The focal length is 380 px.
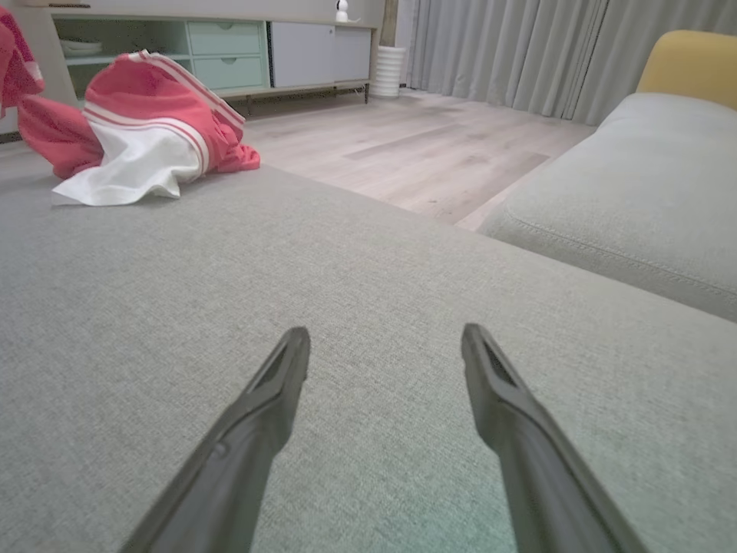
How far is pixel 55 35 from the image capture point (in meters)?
1.471

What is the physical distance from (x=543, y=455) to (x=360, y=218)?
285 mm

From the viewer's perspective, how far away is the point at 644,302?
0.255m

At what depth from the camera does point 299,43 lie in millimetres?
2272

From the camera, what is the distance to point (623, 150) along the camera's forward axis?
70.5 cm

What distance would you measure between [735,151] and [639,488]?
101.1 centimetres

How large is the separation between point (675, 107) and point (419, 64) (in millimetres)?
2855

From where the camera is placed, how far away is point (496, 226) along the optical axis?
506mm

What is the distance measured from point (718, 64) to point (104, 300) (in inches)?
111.61

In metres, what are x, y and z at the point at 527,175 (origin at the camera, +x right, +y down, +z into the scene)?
(0.733, -0.466, 1.763)

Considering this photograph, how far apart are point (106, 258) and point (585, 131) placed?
10.570ft

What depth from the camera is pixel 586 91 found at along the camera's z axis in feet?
9.872

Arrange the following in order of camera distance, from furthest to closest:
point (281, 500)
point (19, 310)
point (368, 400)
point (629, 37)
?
point (629, 37), point (19, 310), point (368, 400), point (281, 500)

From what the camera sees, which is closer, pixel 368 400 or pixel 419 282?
pixel 368 400

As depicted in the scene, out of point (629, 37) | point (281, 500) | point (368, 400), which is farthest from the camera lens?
point (629, 37)

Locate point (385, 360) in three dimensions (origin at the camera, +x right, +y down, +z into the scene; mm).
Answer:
(8, 41, 179)

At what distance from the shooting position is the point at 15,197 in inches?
13.41

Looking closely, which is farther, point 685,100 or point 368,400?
point 685,100

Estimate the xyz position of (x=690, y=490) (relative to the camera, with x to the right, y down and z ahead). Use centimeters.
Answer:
(12.2, 8.1, 12.9)

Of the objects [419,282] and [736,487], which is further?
[419,282]

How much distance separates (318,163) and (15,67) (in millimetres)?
1392

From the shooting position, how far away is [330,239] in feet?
0.950

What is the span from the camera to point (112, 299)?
21.4 cm
